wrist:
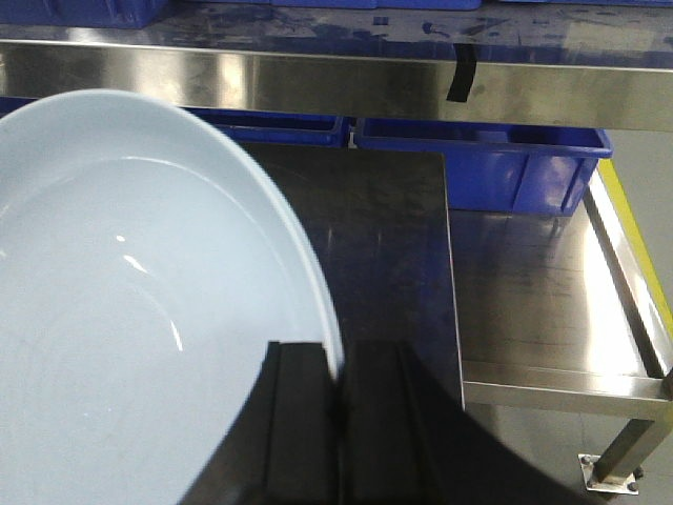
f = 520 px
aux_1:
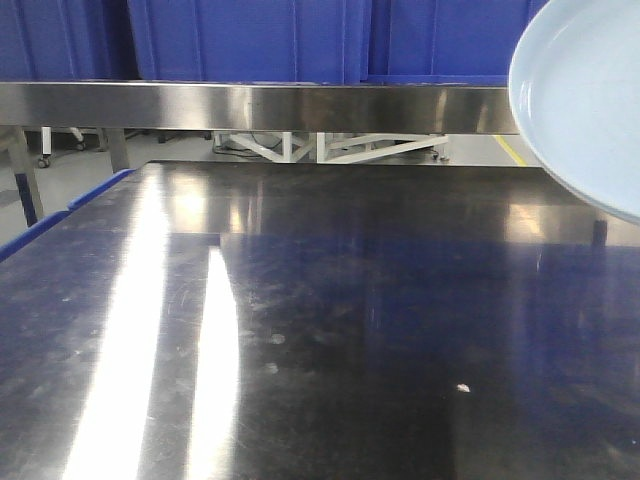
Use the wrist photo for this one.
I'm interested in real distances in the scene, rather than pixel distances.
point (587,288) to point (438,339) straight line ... 72 cm
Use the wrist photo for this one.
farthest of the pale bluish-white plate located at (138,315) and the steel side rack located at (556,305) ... The steel side rack
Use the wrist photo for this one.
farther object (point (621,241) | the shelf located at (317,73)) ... Point (621,241)
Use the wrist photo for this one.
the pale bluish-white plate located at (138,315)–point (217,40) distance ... 40 cm
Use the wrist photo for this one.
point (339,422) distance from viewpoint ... 9 cm
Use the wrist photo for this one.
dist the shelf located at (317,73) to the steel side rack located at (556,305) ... 67 cm
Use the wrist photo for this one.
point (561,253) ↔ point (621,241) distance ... 11 cm
